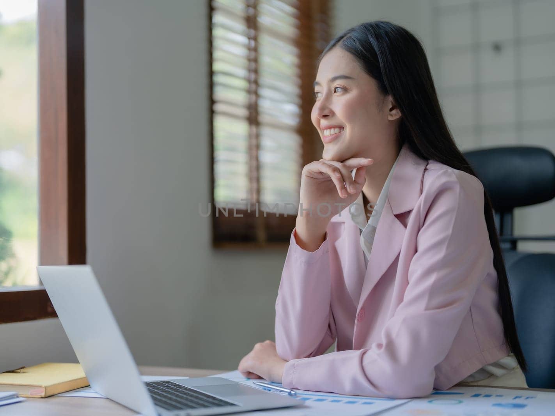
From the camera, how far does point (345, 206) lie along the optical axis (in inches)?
50.5

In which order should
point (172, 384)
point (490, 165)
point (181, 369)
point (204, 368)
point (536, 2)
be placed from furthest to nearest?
1. point (536, 2)
2. point (204, 368)
3. point (490, 165)
4. point (181, 369)
5. point (172, 384)

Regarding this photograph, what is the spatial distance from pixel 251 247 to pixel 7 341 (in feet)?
3.22

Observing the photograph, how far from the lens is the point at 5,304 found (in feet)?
4.33

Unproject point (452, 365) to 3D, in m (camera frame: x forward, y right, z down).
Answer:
(1.07, 0.30, 0.27)

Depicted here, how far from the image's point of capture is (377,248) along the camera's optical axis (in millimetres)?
1195

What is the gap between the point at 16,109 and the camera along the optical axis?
5.02 ft

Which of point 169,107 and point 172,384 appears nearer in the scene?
point 172,384

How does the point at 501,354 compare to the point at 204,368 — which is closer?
the point at 501,354

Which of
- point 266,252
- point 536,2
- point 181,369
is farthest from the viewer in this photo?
point 536,2

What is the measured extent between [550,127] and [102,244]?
233 centimetres

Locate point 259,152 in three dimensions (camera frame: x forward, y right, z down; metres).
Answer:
(2.33, -0.07, -0.20)

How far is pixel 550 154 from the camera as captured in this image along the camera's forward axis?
1581 millimetres

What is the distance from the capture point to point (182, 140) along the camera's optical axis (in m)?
1.87

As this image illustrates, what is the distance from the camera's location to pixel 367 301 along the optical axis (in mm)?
1202

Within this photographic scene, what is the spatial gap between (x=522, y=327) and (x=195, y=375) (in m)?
0.77

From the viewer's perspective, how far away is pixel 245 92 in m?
2.23

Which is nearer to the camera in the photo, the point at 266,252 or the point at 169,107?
the point at 169,107

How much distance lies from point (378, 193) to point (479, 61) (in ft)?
7.11

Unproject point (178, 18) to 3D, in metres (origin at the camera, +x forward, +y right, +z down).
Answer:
(1.87, -0.29, -0.56)

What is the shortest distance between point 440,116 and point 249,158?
1.09m

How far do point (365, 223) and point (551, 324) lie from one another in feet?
1.65

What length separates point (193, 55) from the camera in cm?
193
